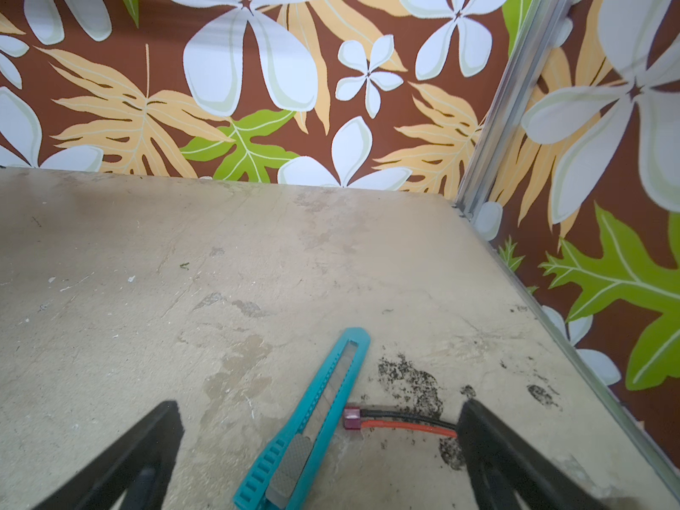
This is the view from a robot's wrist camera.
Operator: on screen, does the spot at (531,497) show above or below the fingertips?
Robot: Below.
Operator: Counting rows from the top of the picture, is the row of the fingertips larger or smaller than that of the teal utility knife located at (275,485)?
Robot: Smaller.
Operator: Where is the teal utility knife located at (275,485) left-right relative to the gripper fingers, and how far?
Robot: 24mm left.
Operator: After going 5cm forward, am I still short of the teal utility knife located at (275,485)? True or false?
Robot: False.
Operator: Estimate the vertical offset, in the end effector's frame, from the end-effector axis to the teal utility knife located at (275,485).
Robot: 88mm down.
